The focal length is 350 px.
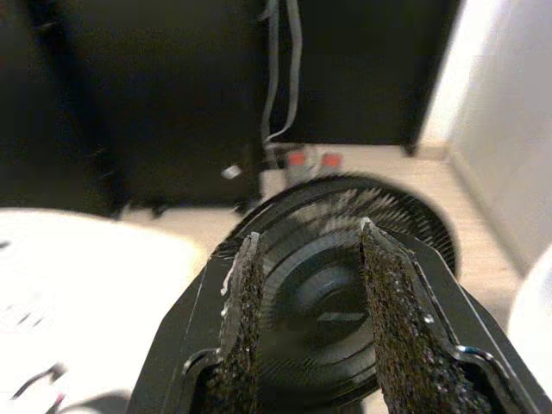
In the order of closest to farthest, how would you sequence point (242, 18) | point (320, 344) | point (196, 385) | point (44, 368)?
point (196, 385), point (44, 368), point (320, 344), point (242, 18)

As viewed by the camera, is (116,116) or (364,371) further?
(116,116)

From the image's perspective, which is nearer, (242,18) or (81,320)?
(81,320)

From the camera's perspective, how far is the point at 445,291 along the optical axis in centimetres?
6.8

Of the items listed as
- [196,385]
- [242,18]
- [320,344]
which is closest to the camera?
[196,385]

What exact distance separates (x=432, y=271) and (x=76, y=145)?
103.4 cm

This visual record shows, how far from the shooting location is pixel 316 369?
467mm

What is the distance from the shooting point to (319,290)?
39.7 centimetres

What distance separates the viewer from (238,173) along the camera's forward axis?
1.07 meters

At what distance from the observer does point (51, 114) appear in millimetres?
876

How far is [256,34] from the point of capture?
88.4cm

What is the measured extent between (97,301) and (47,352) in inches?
2.70

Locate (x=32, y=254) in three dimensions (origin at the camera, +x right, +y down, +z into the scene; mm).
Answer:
(-311, 60, 447)

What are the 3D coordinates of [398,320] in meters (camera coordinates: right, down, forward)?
(0.025, 0.023, 0.073)

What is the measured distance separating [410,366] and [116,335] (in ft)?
1.24

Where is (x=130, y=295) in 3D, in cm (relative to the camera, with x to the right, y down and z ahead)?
(-17.4, 10.4, 41.7)

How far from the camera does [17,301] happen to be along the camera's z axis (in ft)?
1.29

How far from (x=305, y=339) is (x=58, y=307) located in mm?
283

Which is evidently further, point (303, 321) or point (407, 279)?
point (303, 321)

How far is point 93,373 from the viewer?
0.34 meters

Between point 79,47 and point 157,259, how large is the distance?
669mm

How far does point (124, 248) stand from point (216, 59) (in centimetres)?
57.4

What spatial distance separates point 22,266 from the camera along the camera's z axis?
43.1 centimetres
